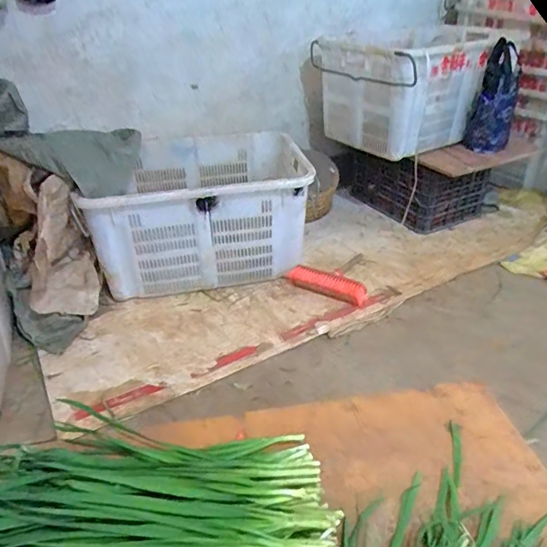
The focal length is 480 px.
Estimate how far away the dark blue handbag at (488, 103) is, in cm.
168.8
